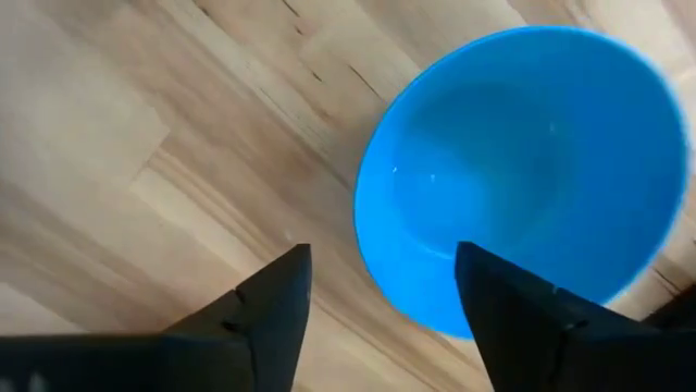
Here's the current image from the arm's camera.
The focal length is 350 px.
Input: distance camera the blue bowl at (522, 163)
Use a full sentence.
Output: Seen from the camera, the blue bowl at (522, 163) lies at a depth of 17 cm.
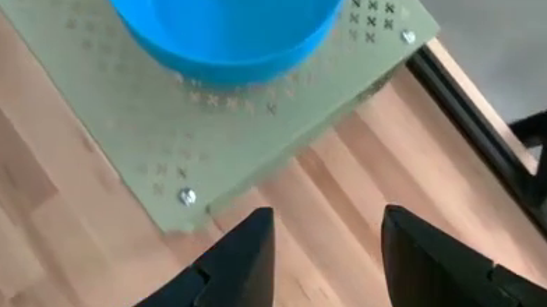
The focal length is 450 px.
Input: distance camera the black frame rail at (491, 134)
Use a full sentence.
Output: Seen from the camera, the black frame rail at (491, 134) lies at a depth of 41 cm.
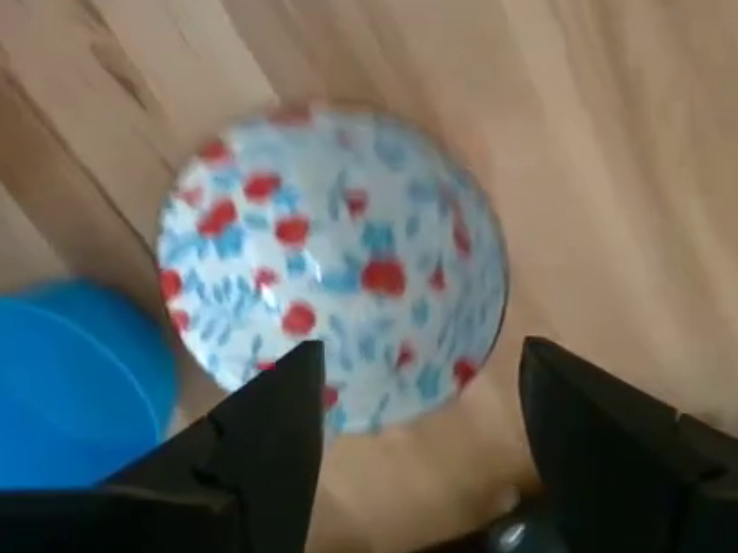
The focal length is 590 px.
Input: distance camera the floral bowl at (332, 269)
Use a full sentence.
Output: Seen from the camera, the floral bowl at (332, 269) lies at a depth of 19 cm.
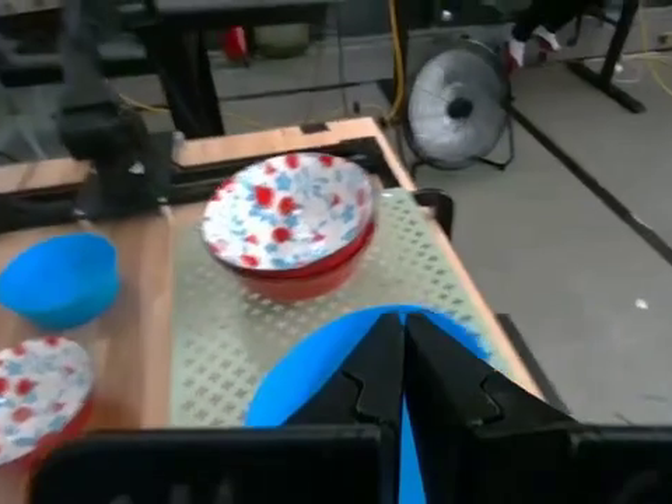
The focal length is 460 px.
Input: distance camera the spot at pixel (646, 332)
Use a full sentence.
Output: Seen from the camera, the spot at pixel (646, 332) lies at a depth of 149 cm.
